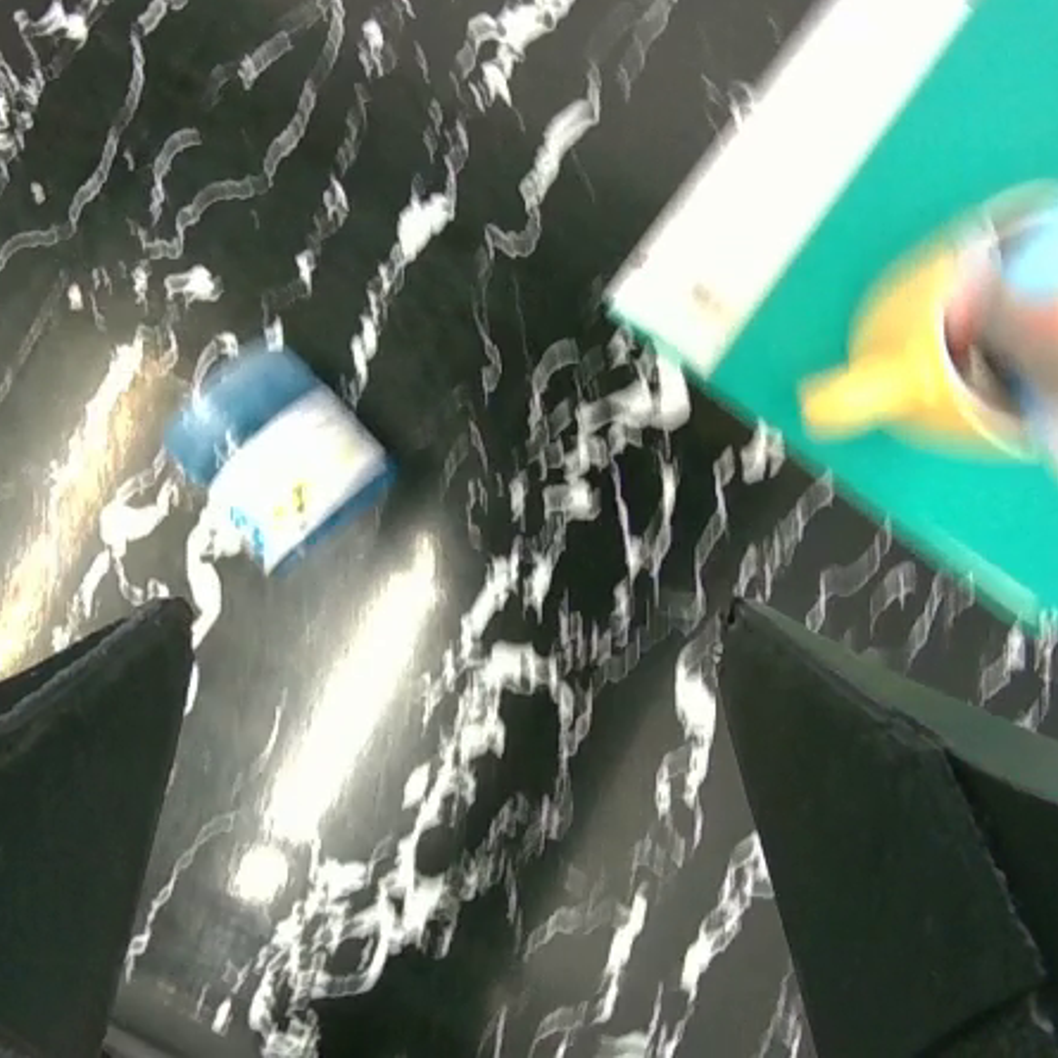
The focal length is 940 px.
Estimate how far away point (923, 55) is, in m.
0.39
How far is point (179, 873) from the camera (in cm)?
41.7
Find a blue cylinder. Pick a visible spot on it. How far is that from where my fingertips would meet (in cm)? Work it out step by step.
Where the fingertips would meet: at (447, 619), depth ≈ 14.9 cm
Blue cylinder: at (284, 457), depth ≈ 34.4 cm
Ahead = object depth - fingertip depth = 34.4 - 14.9 = 19.5 cm
Right of the fingertips ≈ -6.3 cm
Down from the fingertips ≈ -3.4 cm
Straight-line distance = √(ahead² + right² + down²) = √(19.5² + (-6.3)² + (-3.4)²) = 20.8 cm
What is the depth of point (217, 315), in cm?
40.7
